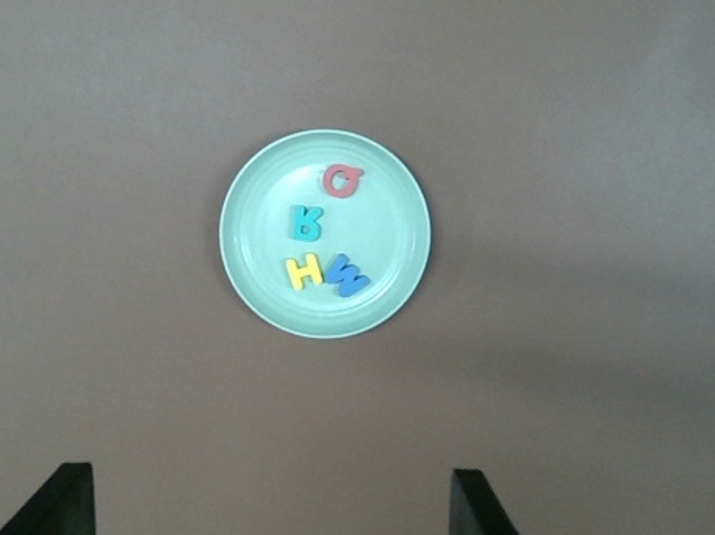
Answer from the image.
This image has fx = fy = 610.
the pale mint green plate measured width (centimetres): 20
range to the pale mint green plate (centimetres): 59
